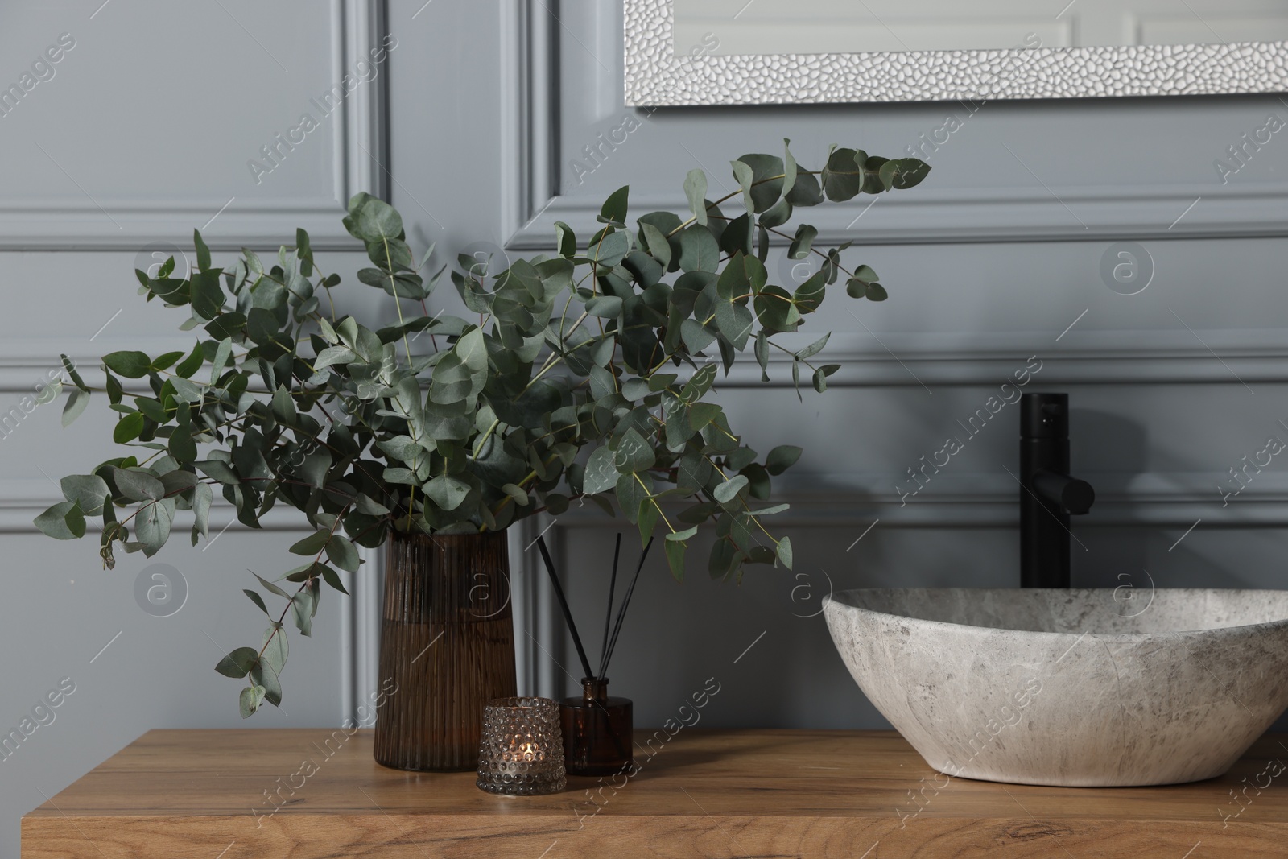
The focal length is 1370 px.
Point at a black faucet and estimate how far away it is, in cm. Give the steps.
Position in the image: (1046, 489)
Opposite edges: (1046, 394), (1046, 585)
Span in pixels = 585 - 394 = 191 px
Physical span ≈ 17.1 cm
Depth = focal length × physical span / span in pixels = 1370 × 17.1 / 191 = 122.7 cm
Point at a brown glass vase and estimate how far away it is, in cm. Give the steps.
Position in the image: (442, 648)
Opposite edges: (427, 769), (457, 534)
Span in pixels = √((457 - 427)² + (769 - 534)²) = 237 px
Physical span ≈ 19.3 cm
Depth = focal length × physical span / span in pixels = 1370 × 19.3 / 237 = 111.6 cm
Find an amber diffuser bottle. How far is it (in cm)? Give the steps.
Position in the image: (594, 702)
Opposite edges: (596, 774), (617, 534)
Span in pixels = √((617 - 596)² + (774 - 534)²) = 241 px
Physical span ≈ 19.4 cm
Depth = focal length × physical span / span in pixels = 1370 × 19.4 / 241 = 110.3 cm
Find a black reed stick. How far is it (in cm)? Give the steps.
Position in the image: (564, 605)
Opposite edges: (538, 537), (590, 676)
Span in pixels = √((590 - 538)² + (676 - 537)²) = 148 px
Physical span ≈ 12.6 cm
Depth = focal length × physical span / span in pixels = 1370 × 12.6 / 148 = 116.6 cm
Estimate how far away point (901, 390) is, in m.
1.34
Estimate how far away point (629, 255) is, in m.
1.09
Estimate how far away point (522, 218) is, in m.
1.34
